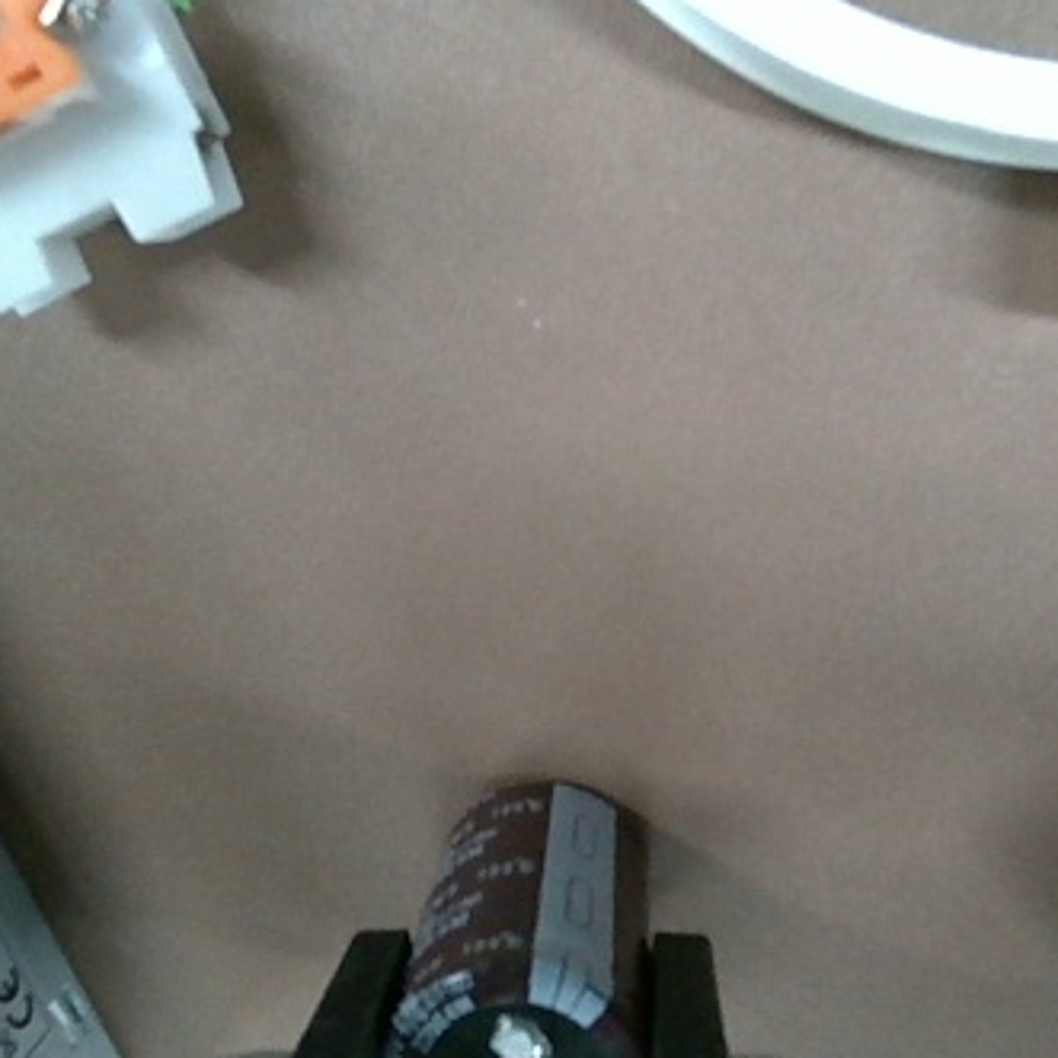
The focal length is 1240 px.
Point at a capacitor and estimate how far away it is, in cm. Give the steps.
Location: (519, 995)
Edge pixels: (405, 987), (638, 981)
Apparent size = sqrt((638 - 405)**2 + (987 - 981)**2) = 233 px
Physical size ~ 2.6 cm
Distance = focal length * physical size / apparent size = 1240 * 2.6 / 233 = 13.8 cm
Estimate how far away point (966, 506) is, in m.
0.156
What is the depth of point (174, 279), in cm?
15.4
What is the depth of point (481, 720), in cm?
16.9
